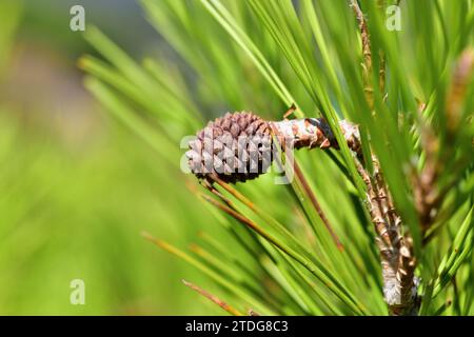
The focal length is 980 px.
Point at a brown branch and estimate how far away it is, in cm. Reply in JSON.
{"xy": [392, 245], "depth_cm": 24.3}
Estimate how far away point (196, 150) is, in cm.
24.2
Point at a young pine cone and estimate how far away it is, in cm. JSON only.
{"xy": [254, 143], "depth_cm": 23.5}
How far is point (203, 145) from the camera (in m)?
0.240
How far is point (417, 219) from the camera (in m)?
0.197
